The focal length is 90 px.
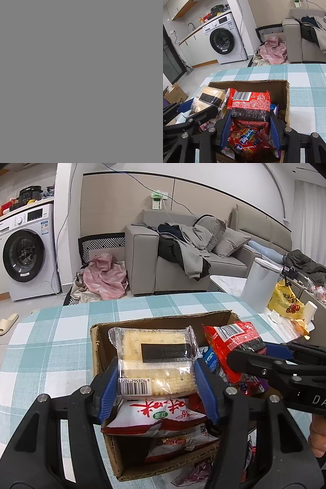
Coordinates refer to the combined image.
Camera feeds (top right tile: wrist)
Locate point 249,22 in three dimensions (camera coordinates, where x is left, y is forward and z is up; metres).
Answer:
(-0.093, 1.812, 1.323)

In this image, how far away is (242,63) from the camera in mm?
1986

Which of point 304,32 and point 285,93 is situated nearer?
point 285,93

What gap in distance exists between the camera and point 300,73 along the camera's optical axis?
1.097 feet

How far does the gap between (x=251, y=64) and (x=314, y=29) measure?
121.7cm

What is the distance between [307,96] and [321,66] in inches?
8.25

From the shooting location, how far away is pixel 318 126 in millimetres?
165

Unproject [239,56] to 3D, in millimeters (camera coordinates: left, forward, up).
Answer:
(124, 2053, 567)

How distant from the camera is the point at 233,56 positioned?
210.7 centimetres

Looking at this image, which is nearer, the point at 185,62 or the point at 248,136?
the point at 248,136

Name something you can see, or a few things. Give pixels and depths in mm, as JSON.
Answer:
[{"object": "red snack packet", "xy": [250, 103], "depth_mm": 114}]

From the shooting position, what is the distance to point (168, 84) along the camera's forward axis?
148.2 cm

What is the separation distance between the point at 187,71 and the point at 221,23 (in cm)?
203.1

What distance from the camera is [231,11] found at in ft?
4.642

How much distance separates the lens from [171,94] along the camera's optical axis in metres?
1.246

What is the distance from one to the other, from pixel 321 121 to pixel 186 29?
12.312 feet

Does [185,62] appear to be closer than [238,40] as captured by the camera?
No

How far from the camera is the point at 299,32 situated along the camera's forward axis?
0.972 m
